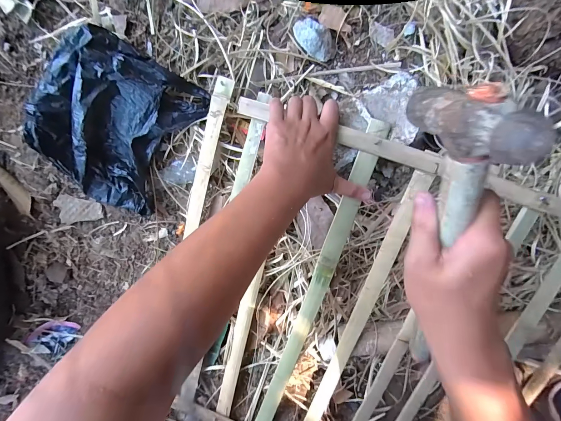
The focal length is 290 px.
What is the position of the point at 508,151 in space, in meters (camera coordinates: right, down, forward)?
(0.114, -0.029, 0.143)

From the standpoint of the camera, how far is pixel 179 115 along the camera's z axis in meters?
0.41

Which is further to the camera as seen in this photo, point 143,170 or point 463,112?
point 143,170

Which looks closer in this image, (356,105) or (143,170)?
(356,105)

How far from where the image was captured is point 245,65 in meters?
0.42

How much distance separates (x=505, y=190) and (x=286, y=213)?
0.26 meters

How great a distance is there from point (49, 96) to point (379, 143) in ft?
1.39

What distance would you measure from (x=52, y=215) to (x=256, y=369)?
0.41 meters

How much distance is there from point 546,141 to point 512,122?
0.02 metres

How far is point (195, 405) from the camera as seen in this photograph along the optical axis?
1.502 feet

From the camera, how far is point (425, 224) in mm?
218

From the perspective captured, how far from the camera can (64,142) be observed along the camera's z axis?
16.07 inches

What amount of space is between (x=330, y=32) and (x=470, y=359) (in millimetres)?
409

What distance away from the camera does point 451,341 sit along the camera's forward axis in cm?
21.1

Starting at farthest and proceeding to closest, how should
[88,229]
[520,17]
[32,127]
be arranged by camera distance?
[88,229]
[32,127]
[520,17]

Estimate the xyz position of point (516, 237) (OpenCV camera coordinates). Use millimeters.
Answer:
(279, 32, 340)

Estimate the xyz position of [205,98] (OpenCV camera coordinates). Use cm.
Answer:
(-10.7, -16.0, 41.2)

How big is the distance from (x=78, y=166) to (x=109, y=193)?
0.05 metres

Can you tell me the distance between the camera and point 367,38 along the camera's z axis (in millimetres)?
406

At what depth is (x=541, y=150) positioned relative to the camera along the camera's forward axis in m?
0.14

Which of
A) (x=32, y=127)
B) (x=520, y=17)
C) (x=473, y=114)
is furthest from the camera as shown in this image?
(x=32, y=127)

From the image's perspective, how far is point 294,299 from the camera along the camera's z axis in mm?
453

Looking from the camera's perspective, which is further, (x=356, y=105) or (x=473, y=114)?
(x=356, y=105)
